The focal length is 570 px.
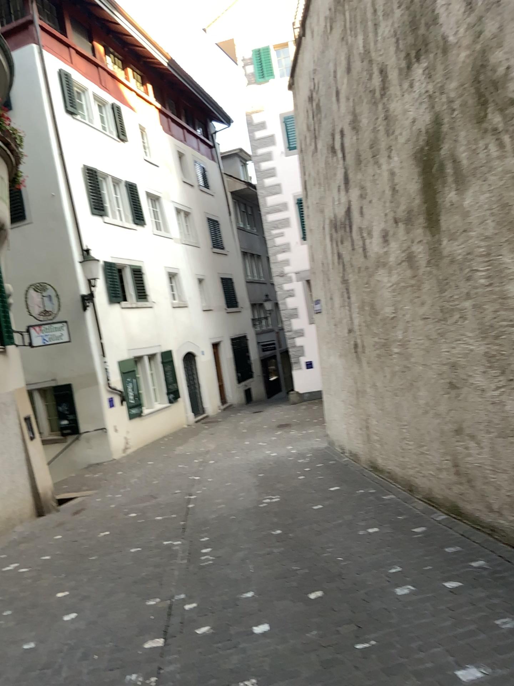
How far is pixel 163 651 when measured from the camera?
3217mm

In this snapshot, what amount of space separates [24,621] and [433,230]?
159 inches

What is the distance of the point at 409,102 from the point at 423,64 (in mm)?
375

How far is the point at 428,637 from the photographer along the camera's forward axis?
8.93ft

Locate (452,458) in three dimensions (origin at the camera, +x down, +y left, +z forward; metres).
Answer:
(0.92, -1.47, 4.26)

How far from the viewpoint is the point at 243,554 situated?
4.72 meters

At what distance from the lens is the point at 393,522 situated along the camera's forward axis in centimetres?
477

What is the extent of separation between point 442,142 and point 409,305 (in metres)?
1.49

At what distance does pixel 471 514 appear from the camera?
4.04m

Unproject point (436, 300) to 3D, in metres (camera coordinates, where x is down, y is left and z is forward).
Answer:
(-0.26, -1.34, 4.23)

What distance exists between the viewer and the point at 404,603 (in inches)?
125

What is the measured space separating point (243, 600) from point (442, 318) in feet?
7.83

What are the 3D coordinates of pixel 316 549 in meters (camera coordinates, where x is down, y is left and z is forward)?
(1.69, -0.47, 4.50)

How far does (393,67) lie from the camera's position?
4.64 m

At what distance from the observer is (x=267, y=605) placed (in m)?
3.56

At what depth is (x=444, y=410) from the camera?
4301 mm
